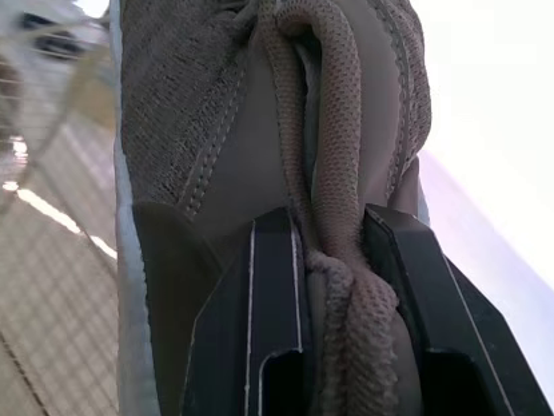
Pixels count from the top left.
- From where this photo was taken, how far away is the spot at pixel (x=310, y=265)?
[A] 8.0 cm
[B] 11.9 cm
- A
- Checking: how far is the spot at pixel (x=311, y=315) from my camera right now?
[A] 7.2 cm
[B] 2.5 cm
[C] 4.2 cm
[D] 1.5 cm
- A
- The spot at pixel (x=429, y=242) — depth?
[A] 1.9 cm
[B] 8.3 cm
[C] 4.0 cm
[D] 0.9 cm
- B
